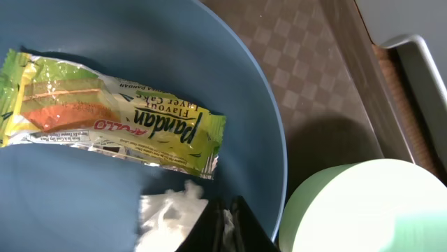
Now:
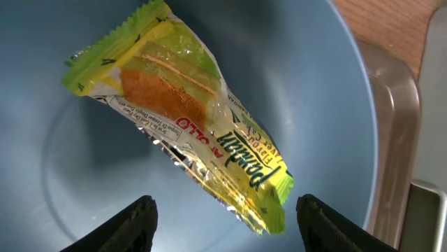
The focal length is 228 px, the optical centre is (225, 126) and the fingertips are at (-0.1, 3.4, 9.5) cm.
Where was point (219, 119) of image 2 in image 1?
[118, 106]
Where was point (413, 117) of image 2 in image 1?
out of view
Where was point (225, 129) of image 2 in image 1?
[130, 110]
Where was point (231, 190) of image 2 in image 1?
[157, 155]
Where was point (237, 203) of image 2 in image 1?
[172, 162]
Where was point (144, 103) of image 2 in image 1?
[62, 126]
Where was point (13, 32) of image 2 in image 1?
out of view
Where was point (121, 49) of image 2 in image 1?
[10, 101]
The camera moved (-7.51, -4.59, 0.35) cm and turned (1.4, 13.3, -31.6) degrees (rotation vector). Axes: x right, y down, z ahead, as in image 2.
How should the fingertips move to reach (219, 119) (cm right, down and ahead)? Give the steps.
Same point in image 1: (118, 106)
Lens distortion: small
With the camera's turn undone = (118, 106) rotated by (-1.4, -13.3, 31.6) degrees = (78, 33)
Shift in x = 78 - 219 = -141 px
Pixels from centre = 78 - 225 = -147 px
Depth = (focal length × move right - pixels from centre × move ahead) / shift = (228 × (-7.51) - (-147) × 0.35) / (-141) = (-1712.28 - (-51.45)) / (-141) = -1660.83 / (-141) = 11.8 cm
Right of the camera = (x - centre x) × depth / focal length = (219 - 225) × 11.8 / 228 = -0.3 cm
Down from the camera = (y - centre y) × depth / focal length = (119 - 126) × 11.8 / 228 = -0.4 cm
Offset = (right, down, depth) - fingertips = (-0.3, -0.4, 11.8) - (-0.1, 3.4, 9.5) = (-0.2, -3.8, 2.3) cm
Would the fingertips close on that exact spot? no
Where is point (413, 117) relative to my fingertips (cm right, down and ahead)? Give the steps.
Same point in image 1: out of view, so can't triangulate
Depth by eye ≈ 19.7 cm
Right of the camera ≈ 16.5 cm
Down from the camera ≈ -0.8 cm
Offset = (right, down, depth) - fingertips = (16.5, -0.8, 19.7) - (-0.1, 3.4, 9.5) = (16.6, -4.2, 10.2) cm
Would the fingertips close on that exact spot? no
